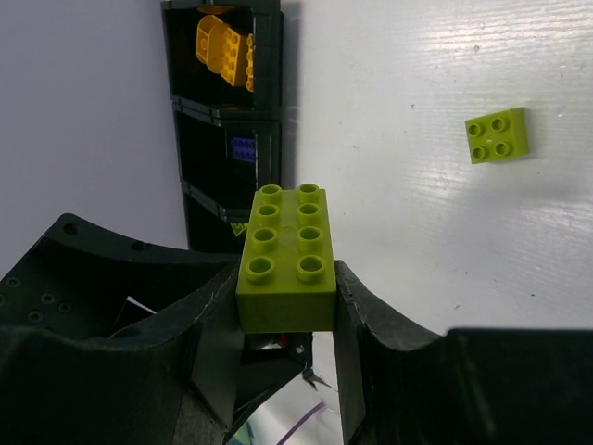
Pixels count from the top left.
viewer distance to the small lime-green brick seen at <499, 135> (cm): 23.9
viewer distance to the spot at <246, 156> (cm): 50.9
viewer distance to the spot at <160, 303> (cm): 18.8
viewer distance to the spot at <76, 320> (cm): 17.0
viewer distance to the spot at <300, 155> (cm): 43.7
